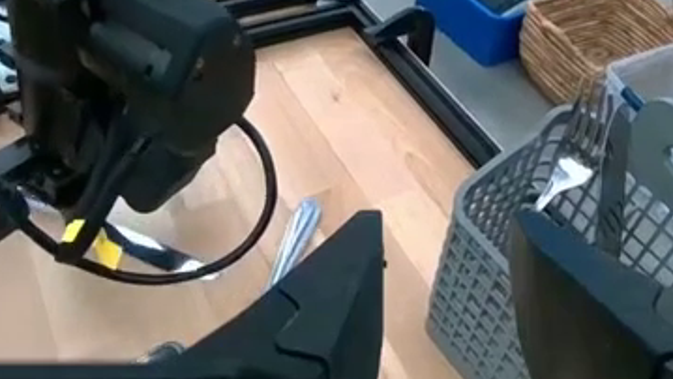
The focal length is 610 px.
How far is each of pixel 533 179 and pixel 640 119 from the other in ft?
0.24

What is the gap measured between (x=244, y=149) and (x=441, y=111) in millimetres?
177

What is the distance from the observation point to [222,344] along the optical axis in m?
0.07

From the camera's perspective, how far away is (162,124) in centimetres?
29.3

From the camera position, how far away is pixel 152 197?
13.42 inches

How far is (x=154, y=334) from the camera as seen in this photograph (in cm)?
41.2

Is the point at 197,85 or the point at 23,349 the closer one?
the point at 197,85

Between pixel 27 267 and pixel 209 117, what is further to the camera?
pixel 27 267

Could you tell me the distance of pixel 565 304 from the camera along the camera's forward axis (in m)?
0.08

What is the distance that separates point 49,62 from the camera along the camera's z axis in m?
0.31

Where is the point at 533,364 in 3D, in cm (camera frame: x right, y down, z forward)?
(3.0, 2.6, 9.2)

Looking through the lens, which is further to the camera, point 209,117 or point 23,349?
point 23,349

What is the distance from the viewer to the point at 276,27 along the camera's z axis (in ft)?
1.99

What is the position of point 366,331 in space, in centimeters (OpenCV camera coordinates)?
(0.4, 1.9, 8.5)

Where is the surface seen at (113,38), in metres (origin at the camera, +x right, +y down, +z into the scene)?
(-0.100, -0.068, 0.279)

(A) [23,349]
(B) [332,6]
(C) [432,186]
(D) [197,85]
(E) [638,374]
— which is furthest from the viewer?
(B) [332,6]

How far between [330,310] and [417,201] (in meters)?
0.43

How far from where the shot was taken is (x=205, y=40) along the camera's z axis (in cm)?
26.7

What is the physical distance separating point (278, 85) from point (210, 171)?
0.12 meters

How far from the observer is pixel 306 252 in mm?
458

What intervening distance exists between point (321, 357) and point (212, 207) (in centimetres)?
43.0

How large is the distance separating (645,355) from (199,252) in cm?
41.5

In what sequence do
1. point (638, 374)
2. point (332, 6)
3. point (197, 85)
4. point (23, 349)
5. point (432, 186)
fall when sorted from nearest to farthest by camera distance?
point (638, 374) → point (197, 85) → point (23, 349) → point (432, 186) → point (332, 6)
